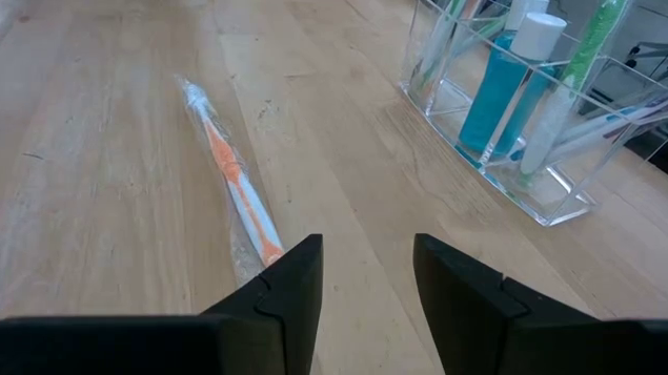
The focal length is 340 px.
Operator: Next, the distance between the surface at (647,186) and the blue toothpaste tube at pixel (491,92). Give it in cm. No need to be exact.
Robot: Roughly 14 cm
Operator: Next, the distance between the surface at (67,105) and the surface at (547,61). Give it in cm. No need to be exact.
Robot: Roughly 33 cm
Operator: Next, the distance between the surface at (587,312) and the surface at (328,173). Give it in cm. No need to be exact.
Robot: Roughly 16 cm
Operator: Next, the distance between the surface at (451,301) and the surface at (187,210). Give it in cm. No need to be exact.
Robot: Roughly 16 cm
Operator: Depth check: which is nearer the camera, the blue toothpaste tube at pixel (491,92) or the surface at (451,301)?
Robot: The surface at (451,301)
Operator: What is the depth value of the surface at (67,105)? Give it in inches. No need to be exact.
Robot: Roughly 10 in
